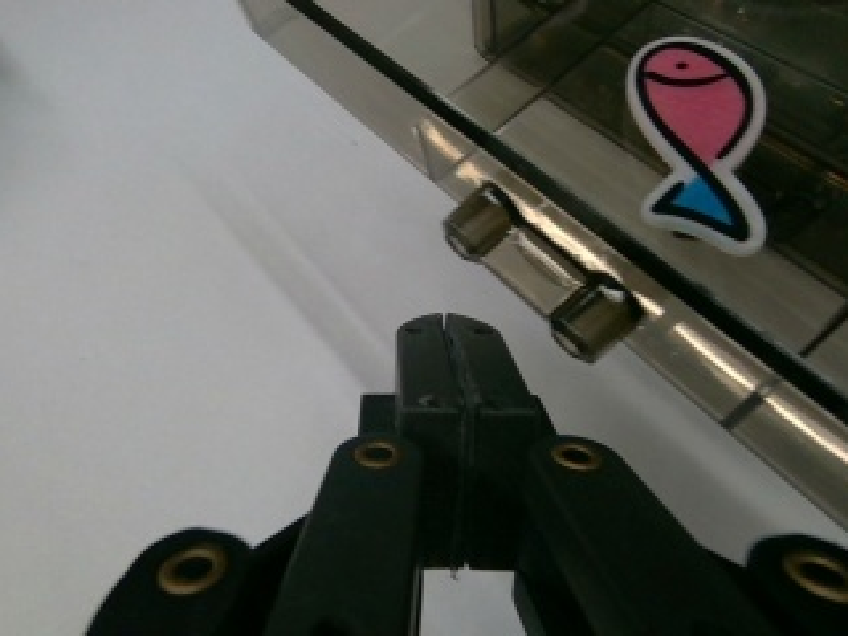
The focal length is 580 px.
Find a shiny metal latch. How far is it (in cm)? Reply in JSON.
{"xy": [586, 306], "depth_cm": 8.4}
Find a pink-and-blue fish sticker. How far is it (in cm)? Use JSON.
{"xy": [698, 94], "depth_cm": 10.8}
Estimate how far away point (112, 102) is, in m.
0.27
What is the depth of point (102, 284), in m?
0.22
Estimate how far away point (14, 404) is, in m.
0.20
